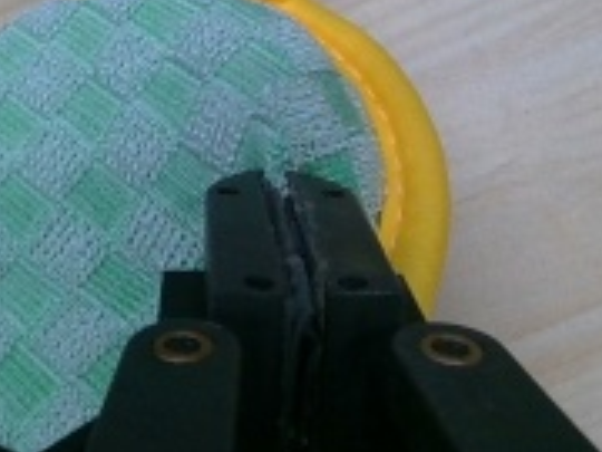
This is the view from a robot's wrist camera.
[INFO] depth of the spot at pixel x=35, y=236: 117 millimetres
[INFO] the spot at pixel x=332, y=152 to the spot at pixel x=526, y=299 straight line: 55 millimetres
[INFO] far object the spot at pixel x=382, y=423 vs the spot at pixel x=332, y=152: the spot at pixel x=332, y=152
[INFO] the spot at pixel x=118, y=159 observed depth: 119 millimetres
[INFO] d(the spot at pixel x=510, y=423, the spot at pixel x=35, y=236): 82 millimetres
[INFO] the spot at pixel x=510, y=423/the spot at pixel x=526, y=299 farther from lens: the spot at pixel x=526, y=299
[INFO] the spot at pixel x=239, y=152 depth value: 119 millimetres
